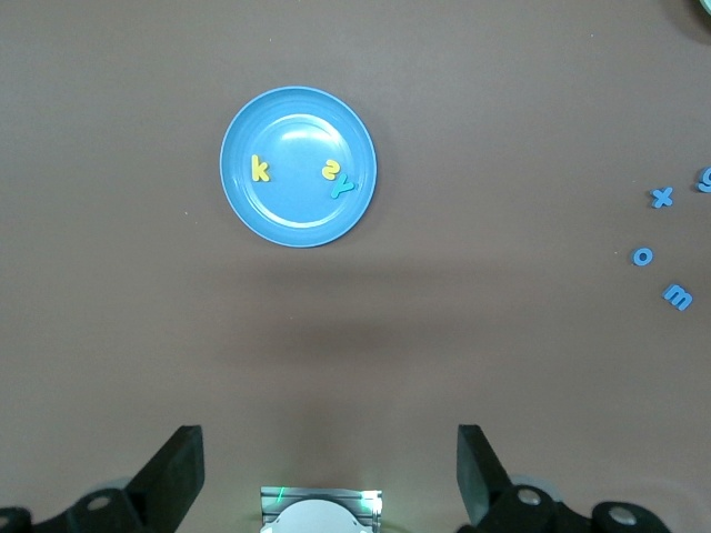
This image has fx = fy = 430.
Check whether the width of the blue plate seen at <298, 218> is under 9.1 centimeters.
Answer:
no
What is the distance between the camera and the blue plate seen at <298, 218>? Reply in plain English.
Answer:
The camera is 57.3 centimeters from the blue plate seen at <298, 218>.
